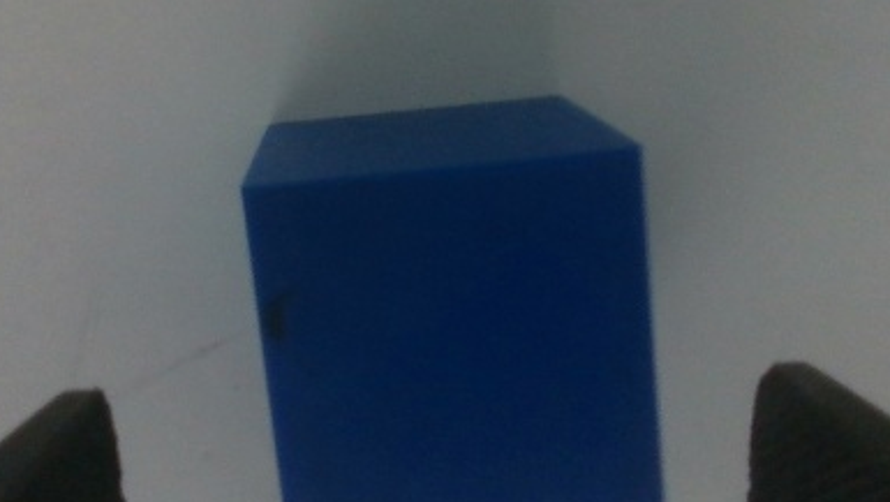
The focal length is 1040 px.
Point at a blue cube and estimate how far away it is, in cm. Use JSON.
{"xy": [456, 320], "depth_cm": 13.2}
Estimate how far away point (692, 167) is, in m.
0.182
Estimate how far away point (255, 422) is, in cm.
18.7
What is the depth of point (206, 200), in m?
0.178
